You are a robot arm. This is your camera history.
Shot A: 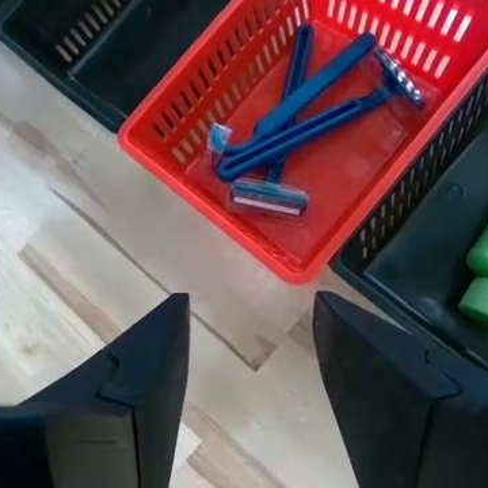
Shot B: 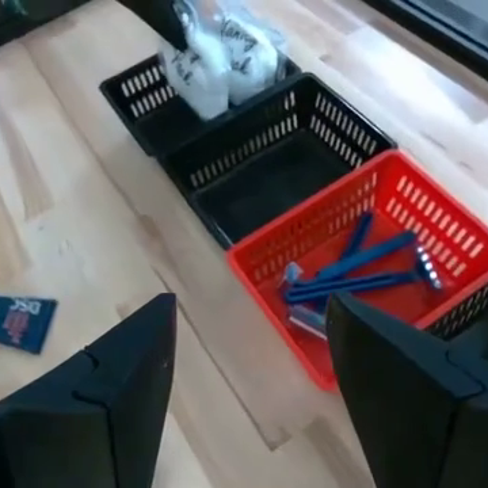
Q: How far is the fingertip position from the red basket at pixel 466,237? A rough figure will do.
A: About 251 millimetres.
